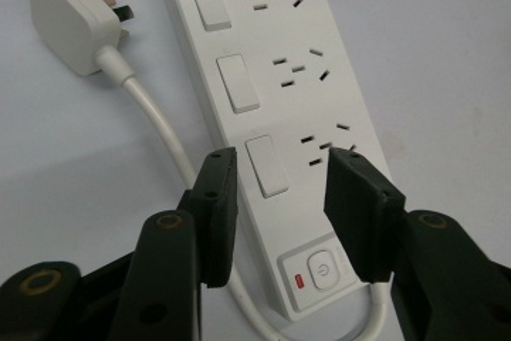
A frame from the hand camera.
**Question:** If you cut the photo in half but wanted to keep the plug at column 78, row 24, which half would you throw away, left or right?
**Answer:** right

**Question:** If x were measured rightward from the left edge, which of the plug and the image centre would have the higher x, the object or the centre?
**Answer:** the centre

